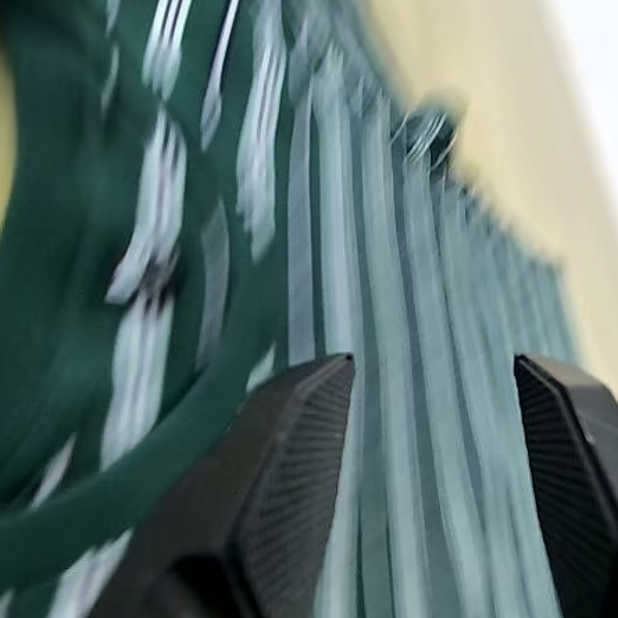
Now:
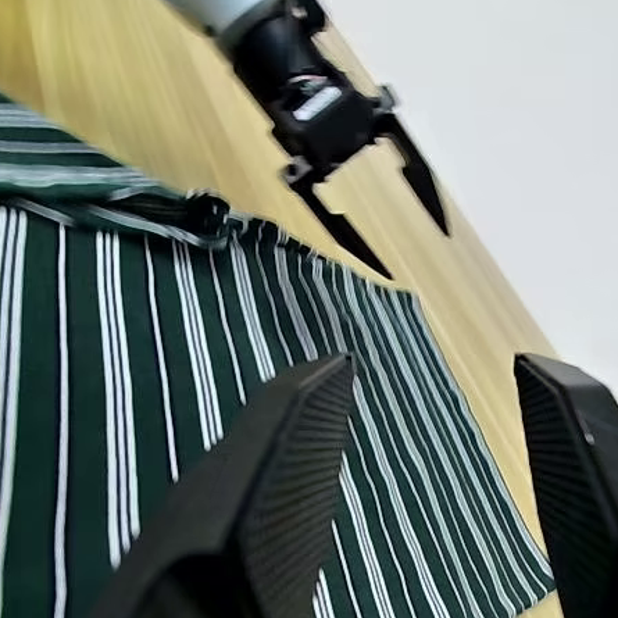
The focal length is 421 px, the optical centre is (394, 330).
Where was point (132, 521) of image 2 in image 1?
hidden
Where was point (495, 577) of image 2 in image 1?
hidden
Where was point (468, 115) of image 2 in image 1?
out of view
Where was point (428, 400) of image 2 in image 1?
hidden
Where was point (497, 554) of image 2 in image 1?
hidden
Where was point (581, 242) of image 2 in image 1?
out of view
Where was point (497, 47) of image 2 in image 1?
out of view
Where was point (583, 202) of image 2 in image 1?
out of view
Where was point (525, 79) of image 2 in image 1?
out of view
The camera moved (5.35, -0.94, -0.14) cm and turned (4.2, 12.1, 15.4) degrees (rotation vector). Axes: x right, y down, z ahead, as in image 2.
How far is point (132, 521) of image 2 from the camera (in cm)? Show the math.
Same point in image 1: hidden, so can't triangulate
Depth by eye: about 17.4 cm
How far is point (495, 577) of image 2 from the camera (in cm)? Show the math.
Same point in image 1: hidden, so can't triangulate
Depth by eye: about 32.0 cm
